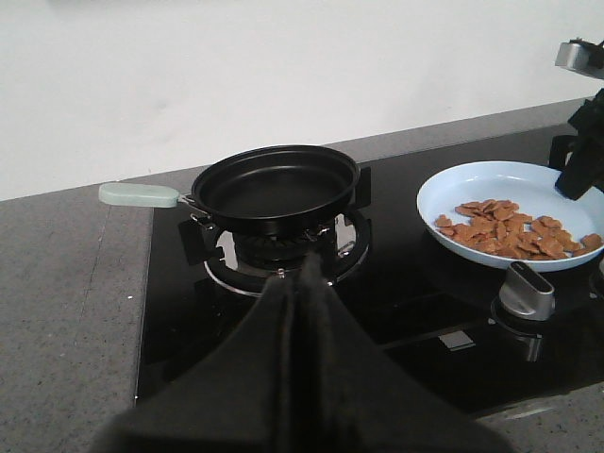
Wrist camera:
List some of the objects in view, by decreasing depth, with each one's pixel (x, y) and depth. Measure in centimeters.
1. white plate: [529, 186]; 53.2 cm
2. brown food piece: [466, 211]; 50.8 cm
3. brown food piece: [443, 221]; 49.6 cm
4. black frying pan: [282, 191]; 49.4 cm
5. brown food piece: [501, 213]; 48.7 cm
6. brown food piece: [522, 218]; 48.5 cm
7. brown food piece: [484, 226]; 47.5 cm
8. brown food piece: [548, 222]; 47.1 cm
9. brown food piece: [512, 226]; 47.1 cm
10. brown food piece: [536, 226]; 47.1 cm
11. brown food piece: [500, 229]; 46.4 cm
12. brown food piece: [563, 237]; 45.0 cm
13. brown food piece: [490, 245]; 44.2 cm
14. brown food piece: [530, 247]; 43.5 cm
15. brown food piece: [548, 245]; 43.3 cm
16. black gas stove: [434, 311]; 39.6 cm

